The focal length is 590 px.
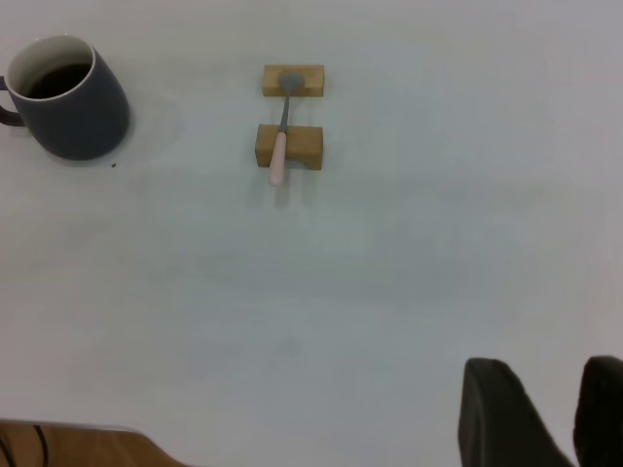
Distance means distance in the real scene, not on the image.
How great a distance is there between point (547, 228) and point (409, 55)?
235 mm

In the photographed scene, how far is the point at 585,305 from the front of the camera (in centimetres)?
49.6

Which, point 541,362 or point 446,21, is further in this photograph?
point 446,21

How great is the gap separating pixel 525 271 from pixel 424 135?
16.3cm

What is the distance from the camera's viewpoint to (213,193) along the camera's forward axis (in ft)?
1.814

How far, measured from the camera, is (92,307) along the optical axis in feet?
1.642

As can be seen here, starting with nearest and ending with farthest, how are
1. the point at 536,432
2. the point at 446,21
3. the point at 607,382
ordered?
1. the point at 536,432
2. the point at 607,382
3. the point at 446,21

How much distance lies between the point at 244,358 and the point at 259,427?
5.5 cm

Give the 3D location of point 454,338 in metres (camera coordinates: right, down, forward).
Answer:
(0.120, 0.081, 0.483)

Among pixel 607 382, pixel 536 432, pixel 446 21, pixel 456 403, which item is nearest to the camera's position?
pixel 536 432

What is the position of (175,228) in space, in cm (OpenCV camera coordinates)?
(-11.8, -0.9, 53.6)

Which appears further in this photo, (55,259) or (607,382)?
(55,259)

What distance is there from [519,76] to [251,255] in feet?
1.104

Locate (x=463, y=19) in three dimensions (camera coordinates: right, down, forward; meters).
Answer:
(0.172, -0.240, 0.655)

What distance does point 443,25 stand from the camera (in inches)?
25.63

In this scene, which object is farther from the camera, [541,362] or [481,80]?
[481,80]

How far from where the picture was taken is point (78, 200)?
1.806 ft

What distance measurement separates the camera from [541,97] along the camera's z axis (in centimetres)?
60.1

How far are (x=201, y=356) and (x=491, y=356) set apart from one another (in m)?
0.232

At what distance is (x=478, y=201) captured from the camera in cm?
54.4

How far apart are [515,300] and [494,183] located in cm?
11.7

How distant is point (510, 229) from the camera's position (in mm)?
531

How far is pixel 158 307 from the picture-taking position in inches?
19.67
